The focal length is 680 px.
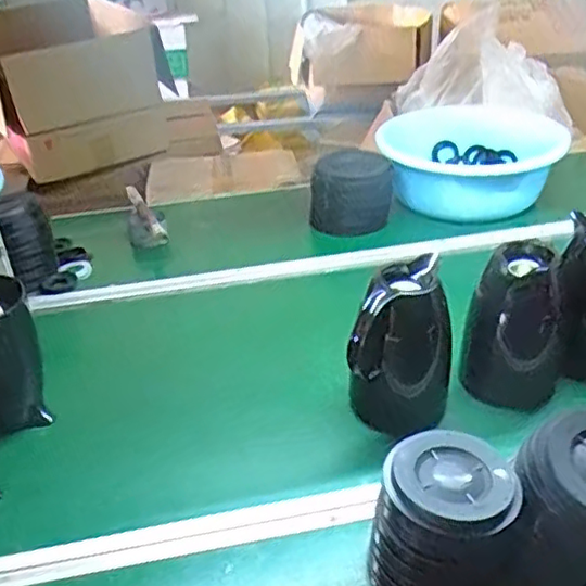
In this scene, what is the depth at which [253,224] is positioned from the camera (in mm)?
1420

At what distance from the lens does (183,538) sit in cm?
74.3

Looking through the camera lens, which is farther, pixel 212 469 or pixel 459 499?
pixel 212 469

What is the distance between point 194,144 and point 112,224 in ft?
2.558

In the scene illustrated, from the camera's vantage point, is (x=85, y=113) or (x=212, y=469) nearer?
(x=212, y=469)

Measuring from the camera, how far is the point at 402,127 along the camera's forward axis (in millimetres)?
1523

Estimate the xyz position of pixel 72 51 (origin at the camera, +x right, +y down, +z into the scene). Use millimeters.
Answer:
(-543, -593, 1685)

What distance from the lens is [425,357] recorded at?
0.869 meters

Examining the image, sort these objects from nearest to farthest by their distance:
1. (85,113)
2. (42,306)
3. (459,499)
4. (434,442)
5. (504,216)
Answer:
(459,499) < (434,442) < (42,306) < (504,216) < (85,113)

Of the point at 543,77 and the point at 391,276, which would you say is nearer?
the point at 391,276

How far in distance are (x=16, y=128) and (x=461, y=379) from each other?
1.406m

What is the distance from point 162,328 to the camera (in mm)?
1095

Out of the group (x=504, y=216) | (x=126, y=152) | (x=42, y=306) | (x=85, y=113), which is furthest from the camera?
(x=126, y=152)

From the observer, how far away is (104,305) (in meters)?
1.141

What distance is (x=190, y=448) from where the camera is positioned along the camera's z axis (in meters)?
0.908

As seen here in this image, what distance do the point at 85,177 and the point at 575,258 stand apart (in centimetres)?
145.3

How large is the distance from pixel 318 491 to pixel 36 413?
15.69 inches

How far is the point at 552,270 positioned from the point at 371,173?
20.92 inches

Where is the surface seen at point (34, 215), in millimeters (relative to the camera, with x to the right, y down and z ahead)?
(-437, -131, 1145)

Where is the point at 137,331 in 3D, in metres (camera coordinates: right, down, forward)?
(-0.249, 0.062, 1.082)

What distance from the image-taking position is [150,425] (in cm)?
94.8

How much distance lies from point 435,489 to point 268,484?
0.846ft

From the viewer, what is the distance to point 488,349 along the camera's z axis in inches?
36.67
